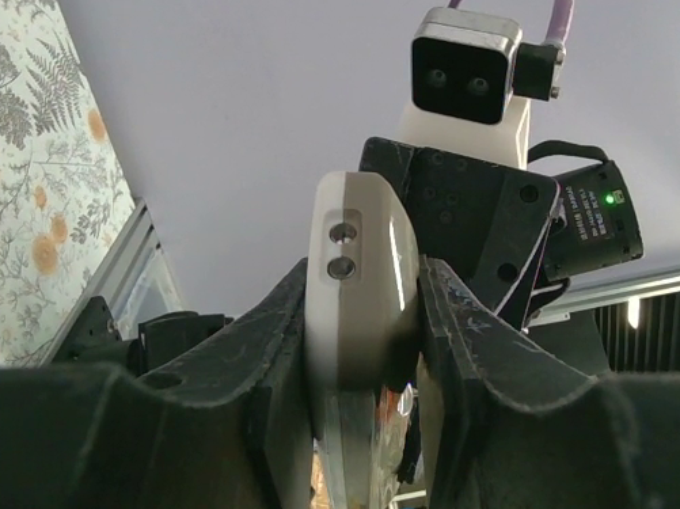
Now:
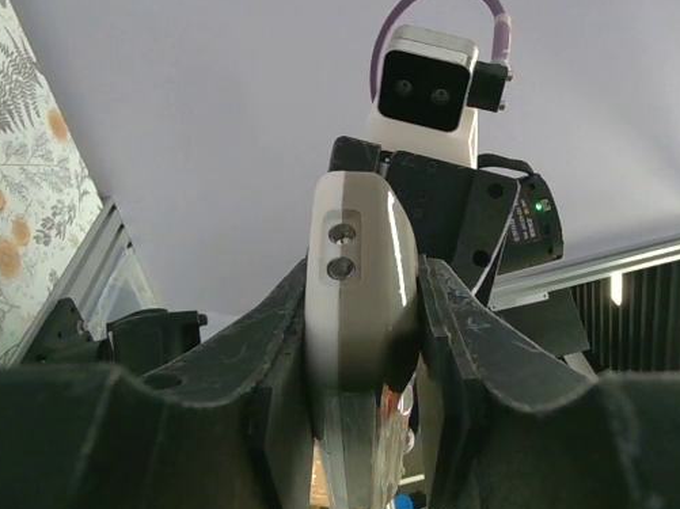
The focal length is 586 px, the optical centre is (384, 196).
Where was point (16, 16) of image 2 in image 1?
[64, 19]
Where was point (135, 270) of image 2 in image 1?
[162, 272]
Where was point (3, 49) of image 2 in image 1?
[50, 50]
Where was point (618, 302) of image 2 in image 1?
[635, 327]
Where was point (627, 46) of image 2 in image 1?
[662, 70]
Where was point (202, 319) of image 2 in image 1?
[227, 322]
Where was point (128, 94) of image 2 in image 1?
[165, 98]
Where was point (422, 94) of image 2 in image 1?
moved
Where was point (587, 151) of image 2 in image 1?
hidden
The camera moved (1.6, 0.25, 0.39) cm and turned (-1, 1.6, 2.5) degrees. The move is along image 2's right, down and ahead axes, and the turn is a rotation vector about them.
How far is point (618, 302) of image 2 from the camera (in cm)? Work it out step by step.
In image 1: (635, 327)
Lens distortion: small
Without the rotation = (635, 327) rotated by (1, -1.6, -2.5) degrees = (620, 304)
Shift in x = 620 - 618 = 2 px, too small to triangulate
Estimated depth ~ 459.8 cm
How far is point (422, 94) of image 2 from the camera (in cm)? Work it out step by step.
In image 1: it moved, so can't triangulate
Estimated depth ~ 27.8 cm
